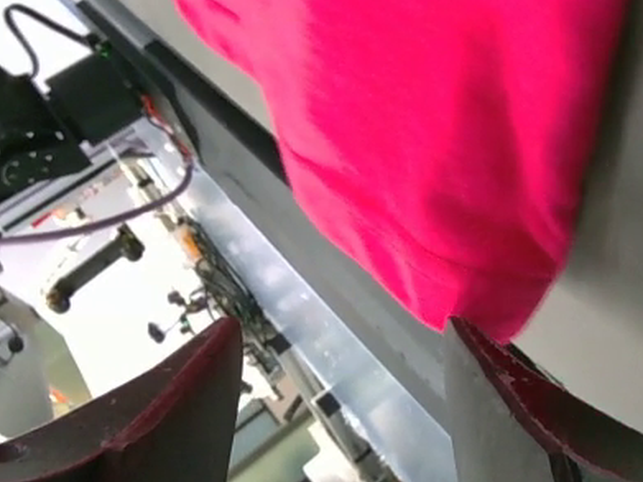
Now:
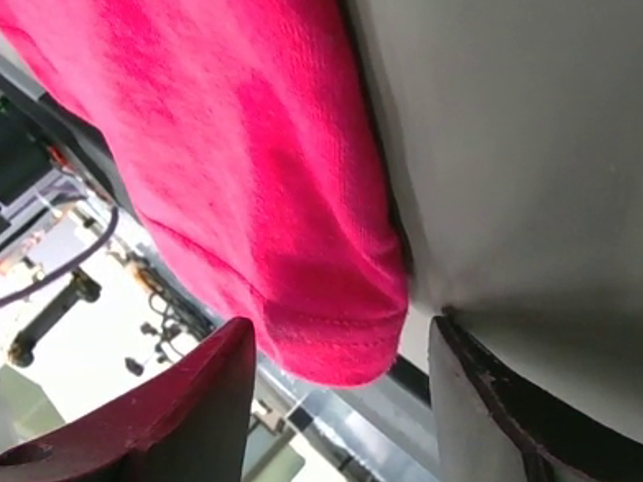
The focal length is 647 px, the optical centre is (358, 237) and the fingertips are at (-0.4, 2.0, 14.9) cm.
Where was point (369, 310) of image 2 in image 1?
[524, 267]
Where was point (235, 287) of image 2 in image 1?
[382, 231]
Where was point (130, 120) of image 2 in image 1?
[323, 51]
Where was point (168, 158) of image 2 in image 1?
[348, 94]
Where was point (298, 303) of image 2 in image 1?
[454, 252]
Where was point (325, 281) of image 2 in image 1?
[489, 232]
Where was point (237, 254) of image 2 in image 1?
[395, 197]
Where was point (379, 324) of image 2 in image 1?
[528, 284]
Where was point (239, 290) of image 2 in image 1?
[386, 234]
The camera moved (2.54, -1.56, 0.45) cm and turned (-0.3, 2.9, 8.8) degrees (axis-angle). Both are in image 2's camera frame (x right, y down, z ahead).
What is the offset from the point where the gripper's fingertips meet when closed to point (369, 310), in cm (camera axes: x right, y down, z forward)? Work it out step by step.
Same point in image 1: (524, 267)
Lens distortion: small
With the camera's turn undone = (524, 267) rotated by (0.3, -2.9, -8.8) degrees = (492, 240)
Shift in x = 492 − 369 = 123 px
Pixels from centre = 492 − 358 = 134 px
Depth = (focal length × move right − pixels from centre × move ahead) ÷ shift = (647 × 2.54 − 134 × 0.45) ÷ 123 = (1643.38 − 60.3) ÷ 123 = 1583.08 ÷ 123 = 12.9 cm
Right of the camera = (x − centre x) × depth ÷ focal length = (369 − 358) × 12.9 ÷ 647 = 0.2 cm
Down from the camera = (y − centre y) × depth ÷ focal length = (310 − 237) × 12.9 ÷ 647 = 1.5 cm
Offset = (right, down, depth) − fingertips = (0.2, 1.5, 12.9) − (-0.4, 2.0, 14.9) = (0.6, -0.5, -2.0) cm
Between the fingers? no
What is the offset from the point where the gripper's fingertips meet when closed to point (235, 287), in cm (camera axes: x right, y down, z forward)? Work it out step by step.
Same point in image 1: (382, 231)
Lens distortion: small
With the camera's turn undone = (382, 231) rotated by (0.3, -2.9, -8.8) degrees = (348, 227)
Shift in x = 348 − 235 = 113 px
Pixels from centre = 348 − 358 = -10 px
Depth = (focal length × move right − pixels from centre × move ahead) ÷ shift = (647 × 2.54 − (-10) × 0.45) ÷ 113 = (1643.38 − (-4.5)) ÷ 113 = 1647.88 ÷ 113 = 14.6 cm
Right of the camera = (x − centre x) × depth ÷ focal length = (235 − 358) × 14.6 ÷ 647 = -2.8 cm
Down from the camera = (y − centre y) × depth ÷ focal length = (287 − 237) × 14.6 ÷ 647 = 1.1 cm
Offset = (right, down, depth) − fingertips = (-2.8, 1.1, 14.6) − (-0.4, 2.0, 14.9) = (-2.4, -0.9, -0.3) cm
Between the fingers? maybe
